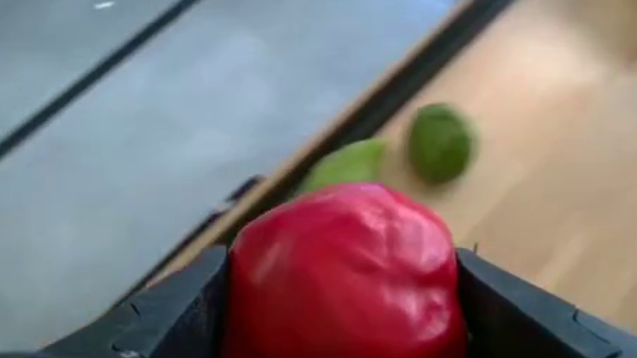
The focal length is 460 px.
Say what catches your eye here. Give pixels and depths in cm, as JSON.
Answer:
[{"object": "round red tomato", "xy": [343, 313], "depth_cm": 7.9}]

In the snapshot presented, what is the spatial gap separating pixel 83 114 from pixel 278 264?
5.589ft

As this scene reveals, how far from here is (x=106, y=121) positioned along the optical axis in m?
1.531

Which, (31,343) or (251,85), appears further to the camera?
(251,85)

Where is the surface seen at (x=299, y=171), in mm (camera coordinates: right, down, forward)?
(-14, -5, 332)

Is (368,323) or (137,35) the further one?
(137,35)

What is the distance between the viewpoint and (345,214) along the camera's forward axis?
0.089m

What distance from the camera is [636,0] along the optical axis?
0.388 m

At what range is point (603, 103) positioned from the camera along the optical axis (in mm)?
346

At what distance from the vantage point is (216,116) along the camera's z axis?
1482 millimetres

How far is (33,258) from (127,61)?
2.529ft

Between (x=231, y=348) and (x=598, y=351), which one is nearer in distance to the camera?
(x=598, y=351)

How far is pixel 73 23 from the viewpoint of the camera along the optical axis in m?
1.831

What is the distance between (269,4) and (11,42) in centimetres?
109.1

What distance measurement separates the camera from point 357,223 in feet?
0.289

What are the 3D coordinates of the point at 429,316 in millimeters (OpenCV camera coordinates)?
(20, 25, 82)

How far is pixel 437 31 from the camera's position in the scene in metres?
0.372

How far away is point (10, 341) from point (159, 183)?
23.32 inches
